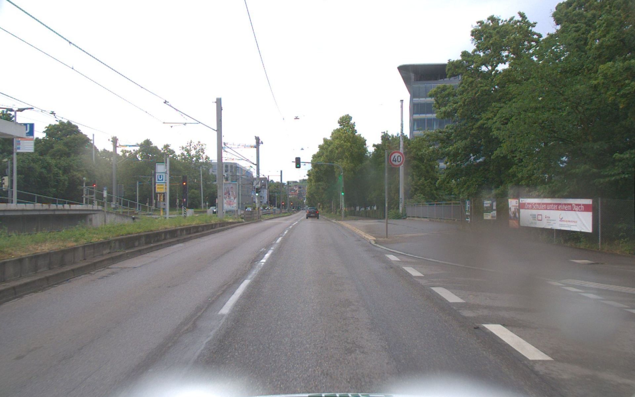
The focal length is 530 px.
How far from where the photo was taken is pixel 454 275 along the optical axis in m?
11.4

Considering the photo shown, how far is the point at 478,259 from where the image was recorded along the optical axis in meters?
14.0

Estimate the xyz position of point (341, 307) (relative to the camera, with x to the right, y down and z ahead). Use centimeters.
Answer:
(28, 153, 765)

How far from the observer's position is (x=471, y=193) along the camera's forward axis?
81.8 feet

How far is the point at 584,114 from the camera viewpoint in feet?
53.8

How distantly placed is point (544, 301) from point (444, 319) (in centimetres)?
240

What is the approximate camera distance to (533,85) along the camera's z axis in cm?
1920

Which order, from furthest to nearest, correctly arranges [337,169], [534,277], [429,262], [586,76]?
[337,169] → [586,76] → [429,262] → [534,277]

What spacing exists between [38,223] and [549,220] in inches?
760

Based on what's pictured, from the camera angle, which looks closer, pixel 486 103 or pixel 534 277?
pixel 534 277

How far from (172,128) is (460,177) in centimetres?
1726

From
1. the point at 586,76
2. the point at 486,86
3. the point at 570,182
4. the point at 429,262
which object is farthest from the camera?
the point at 486,86

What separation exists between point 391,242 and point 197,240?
727 centimetres

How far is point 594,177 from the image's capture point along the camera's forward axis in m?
17.2

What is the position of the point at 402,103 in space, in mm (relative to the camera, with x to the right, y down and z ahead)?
(7748, -8508, 51941)

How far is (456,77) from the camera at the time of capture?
28.0m

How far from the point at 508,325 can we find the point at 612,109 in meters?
15.3

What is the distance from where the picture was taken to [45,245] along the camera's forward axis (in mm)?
10484

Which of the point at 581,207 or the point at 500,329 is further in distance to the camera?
the point at 581,207

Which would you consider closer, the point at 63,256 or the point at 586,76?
the point at 63,256

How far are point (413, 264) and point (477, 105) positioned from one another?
44.4 feet

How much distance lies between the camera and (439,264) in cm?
1348

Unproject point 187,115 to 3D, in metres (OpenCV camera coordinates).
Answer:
(-8.25, -4.62, 32.60)
